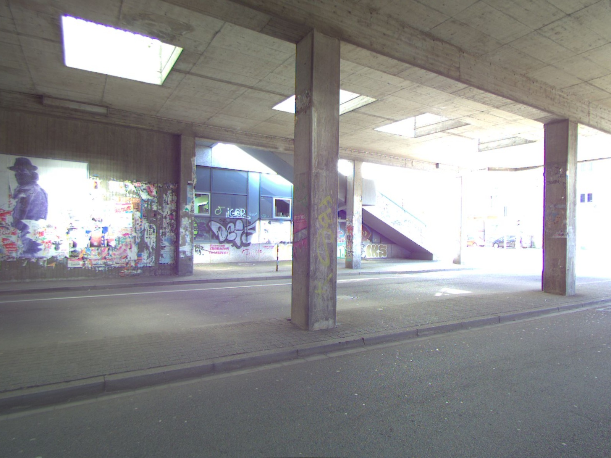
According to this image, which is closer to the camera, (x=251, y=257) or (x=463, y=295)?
(x=463, y=295)

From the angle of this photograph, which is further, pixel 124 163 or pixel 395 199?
pixel 395 199

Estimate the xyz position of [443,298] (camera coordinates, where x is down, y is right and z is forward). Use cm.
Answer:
(138, 286, 775)

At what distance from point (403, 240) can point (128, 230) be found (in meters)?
14.7

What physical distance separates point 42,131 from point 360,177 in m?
11.7

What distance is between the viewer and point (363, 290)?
370 inches

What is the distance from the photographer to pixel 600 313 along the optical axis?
7005 millimetres

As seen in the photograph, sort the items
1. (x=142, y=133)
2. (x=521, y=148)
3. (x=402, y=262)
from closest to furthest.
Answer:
(x=142, y=133) < (x=521, y=148) < (x=402, y=262)

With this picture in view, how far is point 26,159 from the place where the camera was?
1036cm

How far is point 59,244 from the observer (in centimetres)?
1076

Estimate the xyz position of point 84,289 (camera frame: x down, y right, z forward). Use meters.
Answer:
(1.45, -5.50, 9.39)

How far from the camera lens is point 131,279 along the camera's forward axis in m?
10.8

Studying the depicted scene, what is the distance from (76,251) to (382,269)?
424 inches

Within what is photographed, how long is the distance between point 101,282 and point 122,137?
4315 mm

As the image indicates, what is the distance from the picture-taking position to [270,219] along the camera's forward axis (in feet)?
59.0

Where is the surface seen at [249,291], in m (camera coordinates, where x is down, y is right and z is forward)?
(1.46, -1.35, 9.12)

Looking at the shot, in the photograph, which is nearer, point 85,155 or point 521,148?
point 85,155

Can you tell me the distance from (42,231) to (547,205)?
43.7ft

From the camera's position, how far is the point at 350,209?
1588cm

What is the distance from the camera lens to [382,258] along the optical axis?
63.2ft

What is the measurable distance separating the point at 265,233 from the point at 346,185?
4503 millimetres

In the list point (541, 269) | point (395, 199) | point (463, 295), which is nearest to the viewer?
point (463, 295)

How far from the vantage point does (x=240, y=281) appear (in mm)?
11228
